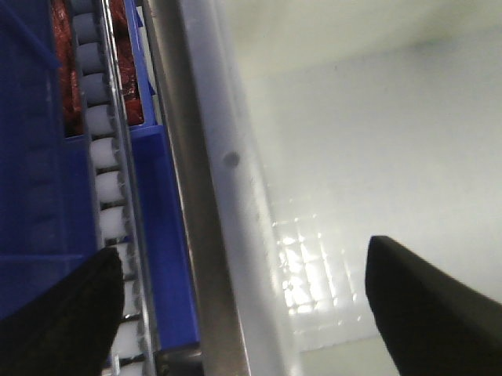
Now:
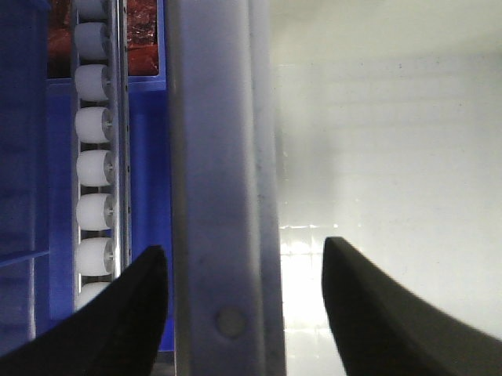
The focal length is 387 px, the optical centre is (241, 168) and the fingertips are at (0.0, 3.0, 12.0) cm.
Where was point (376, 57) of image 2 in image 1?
[318, 64]
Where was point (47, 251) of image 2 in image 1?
[79, 255]
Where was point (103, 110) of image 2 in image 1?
[111, 139]
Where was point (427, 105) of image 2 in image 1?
[364, 94]
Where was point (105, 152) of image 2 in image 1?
[116, 172]
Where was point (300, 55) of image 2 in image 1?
[259, 70]
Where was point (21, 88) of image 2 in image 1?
[44, 132]
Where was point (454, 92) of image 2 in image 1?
[379, 81]
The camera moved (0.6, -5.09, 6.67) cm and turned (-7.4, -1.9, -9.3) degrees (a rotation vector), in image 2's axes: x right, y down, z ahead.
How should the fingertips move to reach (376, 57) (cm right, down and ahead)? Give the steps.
In image 1: (318, 64)
Lens distortion: small
Corrected for the turn = (318, 64) rotated by (7.4, 1.9, 9.3) degrees = (356, 23)
Shift in y = 23 − 57 = -34 px
Pixels from centre = 23 − 168 = -145 px
Depth = (focal length × move down − pixels from centre × move ahead) / shift = (387 × (-5.09) − (-145) × 6.67) / (-34) = (-1969.83 − (-967.15)) / (-34) = -1002.68 / (-34) = 29.5 cm
Right of the camera ≈ 10.1 cm
Down from the camera ≈ -8.4 cm
Offset = (right, down, depth) − fingertips = (10.1, -8.4, 29.5) − (0.0, 3.0, 12.0) = (10.1, -11.4, 17.5) cm
Between the fingers? no
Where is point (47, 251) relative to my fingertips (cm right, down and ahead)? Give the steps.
In image 1: (79, 255)
Lens distortion: small
Corrected for the turn = (79, 255) rotated by (7.4, 1.9, 9.3) degrees = (89, 178)
Shift in y = 178 − 251 = -73 px
Pixels from centre = 178 − 168 = 10 px
Depth = (focal length × move down − pixels from centre × move ahead) / shift = (387 × (-5.09) − 10 × 6.67) / (-73) = (-1969.83 − 66.7) / (-73) = -2036.53 / (-73) = 27.9 cm
Right of the camera = (x − centre x) × depth / focal length = (47 − 241) × 27.9 / 387 = -14.0 cm
Down from the camera = (y − centre y) × depth / focal length = (251 − 168) × 27.9 / 387 = 6.0 cm
Offset = (right, down, depth) − fingertips = (-14.0, 6.0, 27.9) − (0.0, 3.0, 12.0) = (-14.0, 3.0, 15.9) cm
Between the fingers? no
